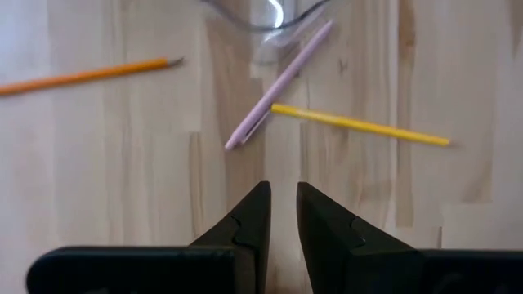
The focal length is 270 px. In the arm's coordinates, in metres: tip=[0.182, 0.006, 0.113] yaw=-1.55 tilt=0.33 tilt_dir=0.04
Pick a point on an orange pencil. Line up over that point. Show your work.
Orange pencil: at (153, 64)
Where the gripper would land: (276, 168)
Offset right in the picture ≈ -0.109 m
Offset up in the picture ≈ 0.091 m
Picture right, in the arm's axes = (cos(yaw), sin(yaw)) = (cos(-1.55), sin(-1.55)) = (0.021, -1.000)
Picture up, in the arm's axes = (-sin(yaw), cos(yaw)) = (1.000, 0.021)
Move = offset right × picture right + offset up × picture up = -0.109 × (0.021, -1.000) + 0.091 × (1.000, 0.021) = (0.089, 0.111) m
Goal = tip + move = (0.182, 0.006) + (0.089, 0.111) = (0.271, 0.117) m
Distance to move = √(0.089² + 0.111²) = 0.142 m
Lined up before moving (within 0.02 m)? 0.142 ≥ 0.02, so no
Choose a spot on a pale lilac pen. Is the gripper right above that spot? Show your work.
Pale lilac pen: at (258, 113)
Where the gripper would land: (276, 168)
Offset right in the picture ≈ -0.016 m
Offset up in the picture ≈ 0.048 m
Picture right, in the arm's axes = (cos(yaw), sin(yaw)) = (cos(-1.55), sin(-1.55)) = (0.021, -1.000)
Picture up, in the arm's axes = (-sin(yaw), cos(yaw)) = (1.000, 0.021)
Move = offset right × picture right + offset up × picture up = -0.016 × (0.021, -1.000) + 0.048 × (1.000, 0.021) = (0.048, 0.017) m
Goal = tip + move = (0.182, 0.006) + (0.048, 0.017) = (0.230, 0.023) m
Distance to move = √(0.048² + 0.017²) = 0.051 m
Lined up (within 0.02 m)? 0.051 ≥ 0.02, so no
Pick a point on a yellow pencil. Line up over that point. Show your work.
Yellow pencil: at (283, 109)
Where the gripper would land: (276, 168)
Offset right in the picture ≈ 0.007 m
Offset up in the picture ≈ 0.052 m
Picture right, in the arm's axes = (cos(yaw), sin(yaw)) = (cos(-1.55), sin(-1.55)) = (0.021, -1.000)
Picture up, in the arm's axes = (-sin(yaw), cos(yaw)) = (1.000, 0.021)
Move = offset right × picture right + offset up × picture up = 0.007 × (0.021, -1.000) + 0.052 × (1.000, 0.021) = (0.052, -0.006) m
Goal = tip + move = (0.182, 0.006) + (0.052, -0.006) = (0.234, 0.000) m
Distance to move = √(0.052² + (-0.006)²) = 0.052 m
Lined up before moving (within 0.02 m)? 0.052 ≥ 0.02, so no
